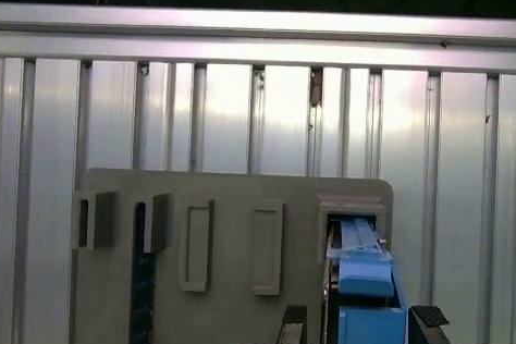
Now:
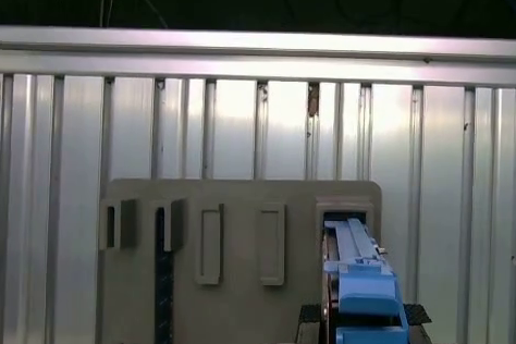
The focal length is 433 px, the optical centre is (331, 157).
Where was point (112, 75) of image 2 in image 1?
[90, 58]
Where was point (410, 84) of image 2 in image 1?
[426, 70]
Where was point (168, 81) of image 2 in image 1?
[152, 65]
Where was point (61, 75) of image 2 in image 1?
[32, 58]
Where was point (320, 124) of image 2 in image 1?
[323, 115]
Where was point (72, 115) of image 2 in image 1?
[44, 103]
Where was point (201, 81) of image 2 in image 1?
[190, 65]
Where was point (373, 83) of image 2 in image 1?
[384, 69]
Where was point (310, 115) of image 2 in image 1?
[313, 105]
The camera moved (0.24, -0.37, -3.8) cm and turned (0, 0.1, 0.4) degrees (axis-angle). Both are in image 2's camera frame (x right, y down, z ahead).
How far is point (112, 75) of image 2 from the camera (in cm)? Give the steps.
Match in image 1: (90, 58)
Lens distortion: small
Corrected for the turn = (90, 58) rotated by (0, -0.1, -0.4) degrees = (88, 60)
Disparity in x = 88 - 112 = -24 px
Pixels from centre = 88 - 331 = -243 px
Depth = (focal length * move right - pixels from centre * move ahead) / disparity = (433 * 0.24 - (-243) * (-3.8)) / (-24) = (103.92 - 923.4) / (-24) = -819.48 / (-24) = 34.1 cm
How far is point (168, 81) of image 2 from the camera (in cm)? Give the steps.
Match in image 1: (152, 65)
Lens distortion: small
Corrected for the turn = (152, 65) rotated by (0, -0.1, -0.4) degrees = (150, 66)
Disparity in x = 150 - 168 = -18 px
Pixels from centre = 150 - 331 = -181 px
Depth = (focal length * move right - pixels from centre * move ahead) / disparity = (433 * 0.24 - (-181) * (-3.8)) / (-18) = (103.92 - 687.8) / (-18) = -583.88 / (-18) = 32.4 cm
